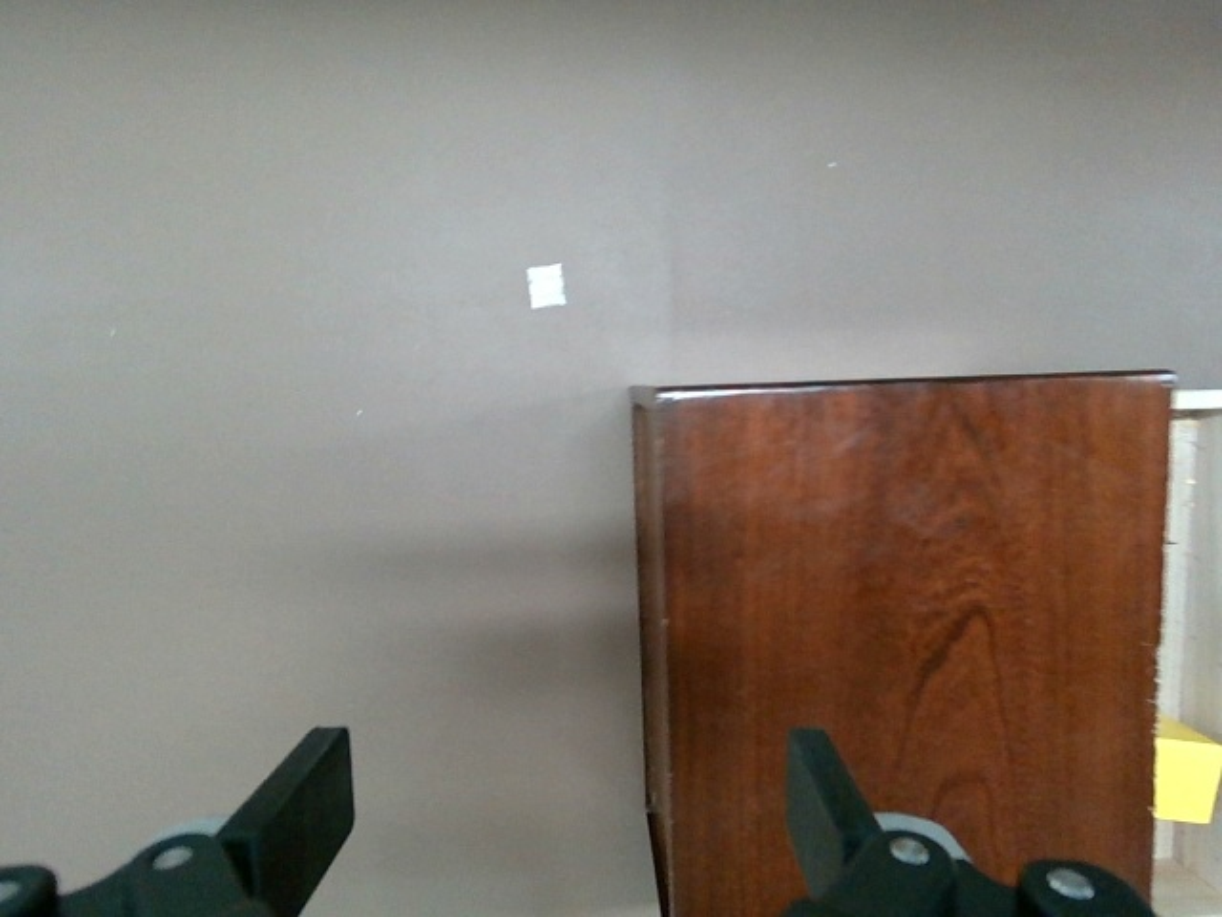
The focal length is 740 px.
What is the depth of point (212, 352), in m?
0.53
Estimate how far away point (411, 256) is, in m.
0.53
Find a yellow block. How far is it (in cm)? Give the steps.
Position in the image: (1186, 755)
Edges: (1186, 820), (1189, 728)
Size in pixels = √((1189 − 1186)² + (820 − 728)²) = 92 px
Actual size ≈ 5.2 cm
Depth = focal length × actual size ÷ size in pixels = 740 × 5.2 ÷ 92 = 41.8 cm
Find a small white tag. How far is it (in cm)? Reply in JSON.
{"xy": [545, 281], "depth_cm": 54.0}
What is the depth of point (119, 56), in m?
0.51
